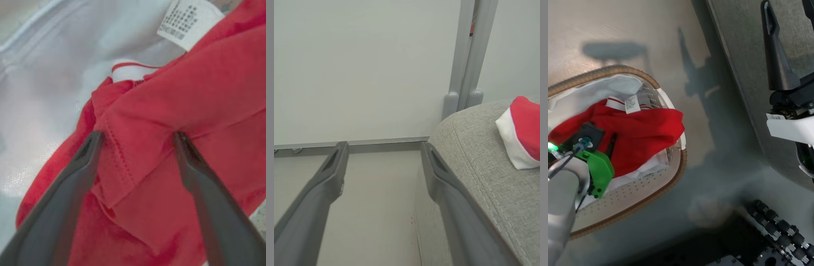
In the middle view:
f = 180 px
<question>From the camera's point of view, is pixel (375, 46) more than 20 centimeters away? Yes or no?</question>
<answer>Yes</answer>
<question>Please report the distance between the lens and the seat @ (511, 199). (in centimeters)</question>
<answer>Approximately 16.1 centimeters</answer>
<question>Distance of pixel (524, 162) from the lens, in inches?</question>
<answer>Approximately 6.7 inches</answer>
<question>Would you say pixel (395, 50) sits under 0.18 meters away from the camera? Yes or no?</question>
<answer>No</answer>
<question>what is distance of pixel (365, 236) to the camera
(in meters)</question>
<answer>Approximately 0.433 meters</answer>
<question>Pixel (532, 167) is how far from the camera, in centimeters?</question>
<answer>Approximately 17.2 centimeters</answer>
